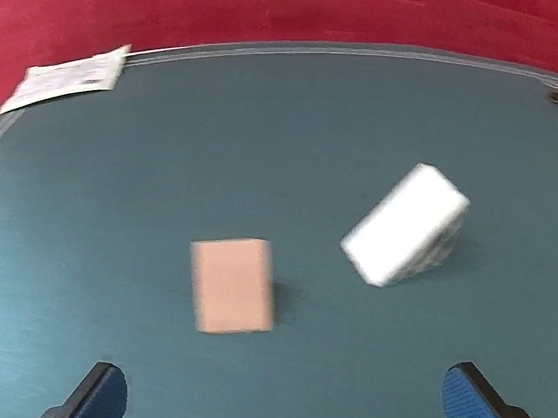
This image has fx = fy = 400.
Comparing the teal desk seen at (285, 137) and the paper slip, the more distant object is the paper slip.
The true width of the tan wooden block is 0.035 m.
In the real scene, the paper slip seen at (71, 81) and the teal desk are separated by 0.265 m, point to point.
